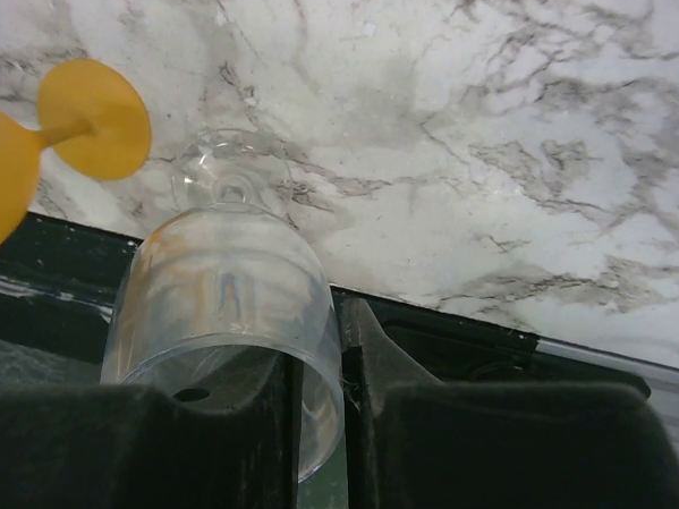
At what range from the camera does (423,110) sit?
0.254m

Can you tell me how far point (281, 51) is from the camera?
248mm

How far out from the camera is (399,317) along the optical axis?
32.1cm

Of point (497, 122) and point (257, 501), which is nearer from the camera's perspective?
point (257, 501)

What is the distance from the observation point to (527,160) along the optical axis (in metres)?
0.259

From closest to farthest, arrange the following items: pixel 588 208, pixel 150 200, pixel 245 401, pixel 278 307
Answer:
pixel 245 401 → pixel 278 307 → pixel 588 208 → pixel 150 200

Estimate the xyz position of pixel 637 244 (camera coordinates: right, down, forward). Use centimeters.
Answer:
(18.7, -0.6, 27.4)

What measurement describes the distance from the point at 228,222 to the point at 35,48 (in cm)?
22.3

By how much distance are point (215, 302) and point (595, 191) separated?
24.3 centimetres

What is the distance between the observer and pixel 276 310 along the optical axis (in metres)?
0.112

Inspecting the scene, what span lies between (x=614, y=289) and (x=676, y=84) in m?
0.128

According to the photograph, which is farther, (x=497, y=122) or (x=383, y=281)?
(x=383, y=281)

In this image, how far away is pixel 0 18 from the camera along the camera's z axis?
0.259 metres

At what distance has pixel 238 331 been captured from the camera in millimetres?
104

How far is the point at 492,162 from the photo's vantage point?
26.2 centimetres

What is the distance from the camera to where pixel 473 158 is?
26.2 centimetres

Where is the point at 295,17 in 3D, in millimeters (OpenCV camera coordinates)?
(-24, -129, 240)

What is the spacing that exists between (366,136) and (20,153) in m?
0.172

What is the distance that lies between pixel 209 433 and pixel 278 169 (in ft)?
0.810

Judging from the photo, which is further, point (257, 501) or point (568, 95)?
point (568, 95)

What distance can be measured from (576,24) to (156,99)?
9.38 inches

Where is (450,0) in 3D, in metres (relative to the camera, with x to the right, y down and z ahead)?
(0.057, -0.131, 0.227)

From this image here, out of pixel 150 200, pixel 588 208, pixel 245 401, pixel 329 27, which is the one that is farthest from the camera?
pixel 150 200
